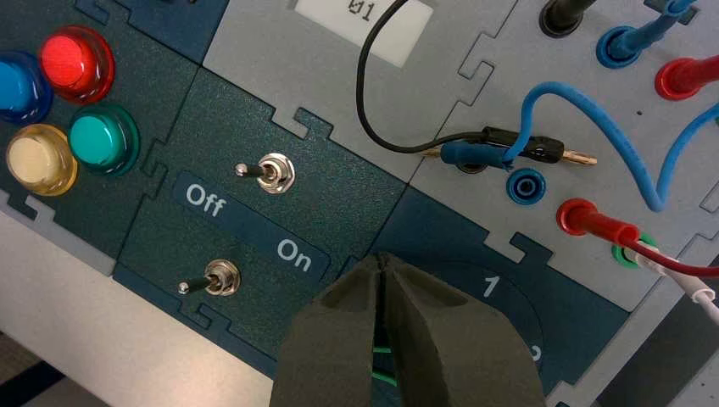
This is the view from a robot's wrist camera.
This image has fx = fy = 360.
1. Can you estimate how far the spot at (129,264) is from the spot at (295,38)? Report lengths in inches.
5.0 in
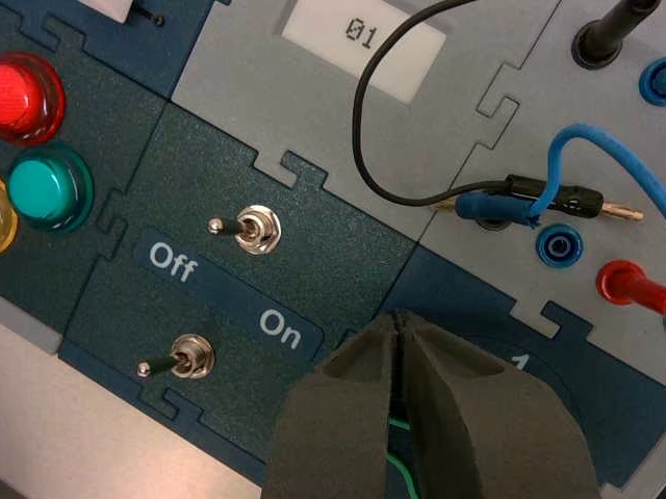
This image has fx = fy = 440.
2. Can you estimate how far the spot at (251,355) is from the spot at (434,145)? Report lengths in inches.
3.8 in
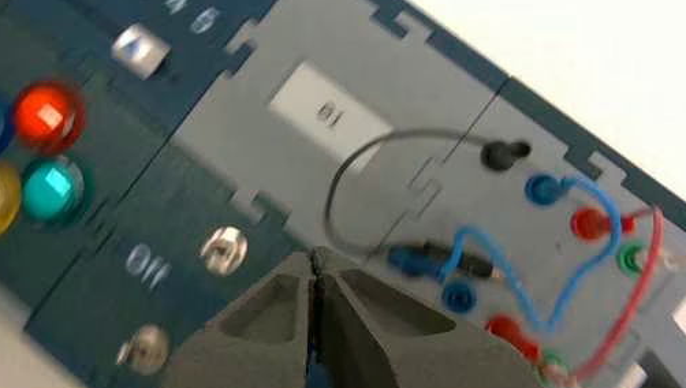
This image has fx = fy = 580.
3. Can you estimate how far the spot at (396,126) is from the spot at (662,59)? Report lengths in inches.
5.7 in
